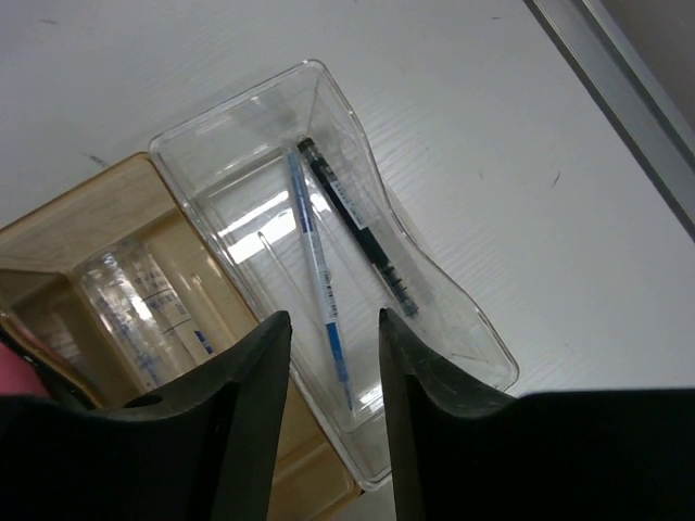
Operator: Report the depth value at the spot at (191, 122).
Options: 111 millimeters | 72 millimeters | 172 millimeters | 267 millimeters
Robot: 172 millimeters
Operator: depth from camera for the spot at (84, 229)
Options: 101 millimeters | 191 millimeters
Robot: 191 millimeters
Operator: What's the z-distance of the spot at (319, 201) from the camera?
Options: 136 millimeters | 422 millimeters | 240 millimeters
Robot: 240 millimeters
Operator: Check whether the distance from the camera to the spot at (482, 215) exceeds 500 millimeters.
Options: Yes | No
Robot: No
Operator: What's the z-distance of the spot at (119, 30) from the camera?
Options: 166 millimeters | 239 millimeters
Robot: 239 millimeters
Operator: Between the spot at (119, 30) and the spot at (319, 201), how far is it?
Options: 149 millimeters | 315 millimeters
Robot: 149 millimeters
Operator: How far does the spot at (533, 34) lie from the point of view of this shot?
Options: 265 millimeters | 126 millimeters | 60 millimeters
Robot: 265 millimeters
Operator: Say whether the spot at (496, 360) is located less than 200 millimeters from the camera that shot this.
Options: No | Yes
Robot: No
